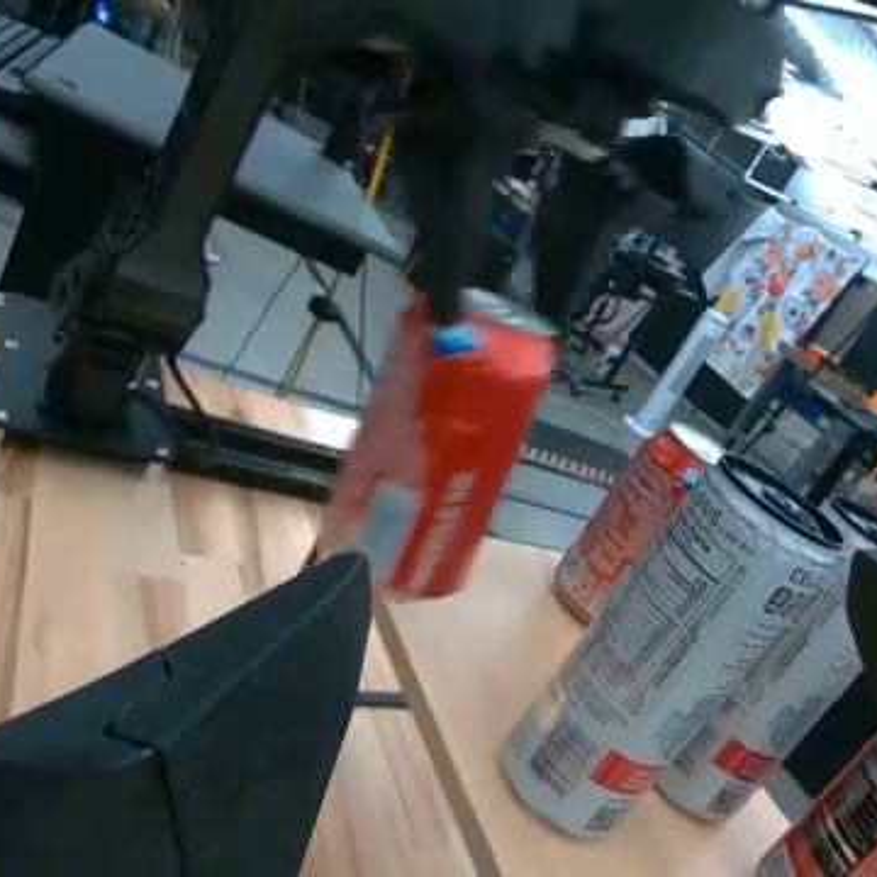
Operator: depth check: moving the red can at x=449, y=410 to the Coke can at x=678, y=454, does it go closer to the camera or farther from it?
Robot: farther
Operator: The Coke can at x=678, y=454 is where the red can at x=449, y=410 has to end up. Which way does it move, left or right?
Robot: right
Operator: To drag the silver can at x=802, y=673 across to the Coke can at x=678, y=454, does it go up or down in the image?
Robot: up
Operator: To end up at the red can at x=449, y=410, should the silver can at x=802, y=673 be nudged left or right?
Robot: left
Operator: With the silver can at x=802, y=673 as the fixed target, is the red can at x=449, y=410 moved down or up in the image?
Robot: down
